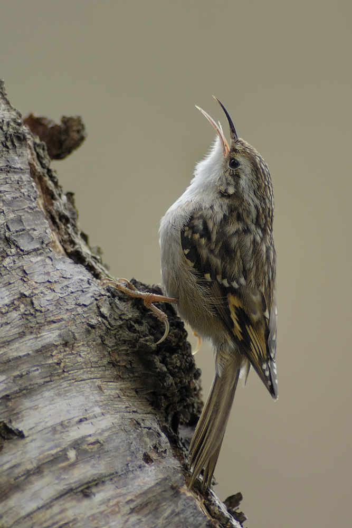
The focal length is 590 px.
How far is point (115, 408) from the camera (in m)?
0.149
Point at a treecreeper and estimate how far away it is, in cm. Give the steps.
Location: (223, 277)
Opposite edges: (205, 488), (223, 105)
Span in the image = √((223 - 205)² + (488 - 105)²) = 383 px
Physical span ≈ 12.2 cm
Distance = focal length × physical span / span in the image = 590 × 12.2 / 383 = 18.8 cm
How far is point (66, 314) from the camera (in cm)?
15.6
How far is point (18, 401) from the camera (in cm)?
13.9
